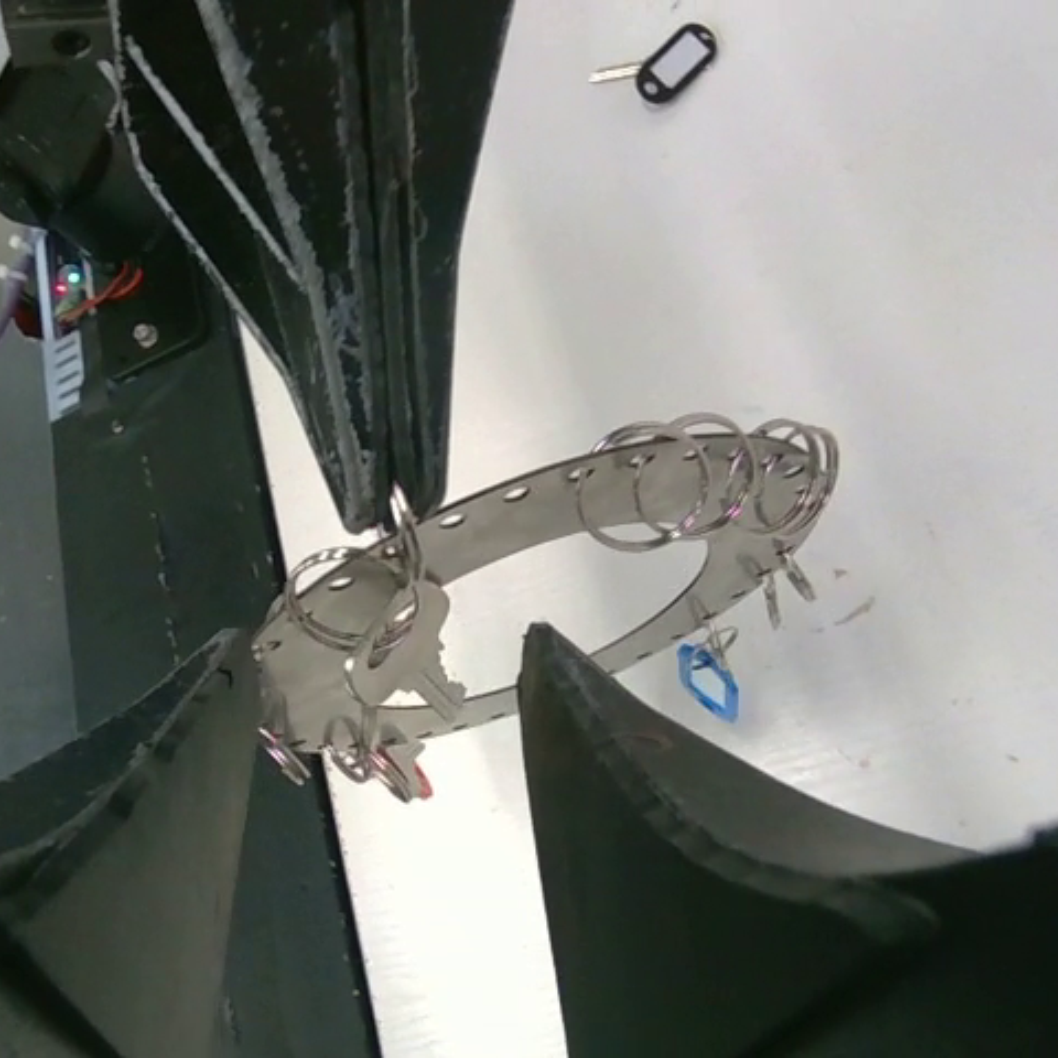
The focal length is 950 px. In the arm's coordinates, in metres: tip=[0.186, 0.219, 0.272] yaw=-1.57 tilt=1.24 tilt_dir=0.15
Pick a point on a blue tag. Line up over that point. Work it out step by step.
Blue tag: at (708, 679)
Where the gripper would land: (653, 778)
Offset right in the picture ~ 0.024 m
Offset up in the picture ~ 0.037 m
Picture right, in the arm's axes = (cos(yaw), sin(yaw)) = (cos(-1.57), sin(-1.57)) = (0.001, -1.000)
Picture up, in the arm's axes = (-sin(yaw), cos(yaw)) = (1.000, 0.001)
Move = offset right * picture right + offset up * picture up = 0.024 * (0.001, -1.000) + 0.037 * (1.000, 0.001) = (0.037, -0.024) m
Goal = tip + move = (0.186, 0.219) + (0.037, -0.024) = (0.223, 0.195) m
Distance to move = sqrt(0.037**2 + (-0.024)**2) = 0.044 m
Already lined up (within 0.02 m)? 0.044 >= 0.02, so no
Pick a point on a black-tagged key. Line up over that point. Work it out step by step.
Black-tagged key: at (668, 60)
Where the gripper would land: (653, 778)
Offset right in the picture ~ 0.039 m
Offset up in the picture ~ 0.337 m
Picture right, in the arm's axes = (cos(yaw), sin(yaw)) = (cos(-1.57), sin(-1.57)) = (0.001, -1.000)
Picture up, in the arm's axes = (-sin(yaw), cos(yaw)) = (1.000, 0.001)
Move = offset right * picture right + offset up * picture up = 0.039 * (0.001, -1.000) + 0.337 * (1.000, 0.001) = (0.337, -0.039) m
Goal = tip + move = (0.186, 0.219) + (0.337, -0.039) = (0.523, 0.180) m
Distance to move = sqrt(0.337**2 + (-0.039)**2) = 0.339 m
Already lined up (within 0.02 m)? 0.339 >= 0.02, so no
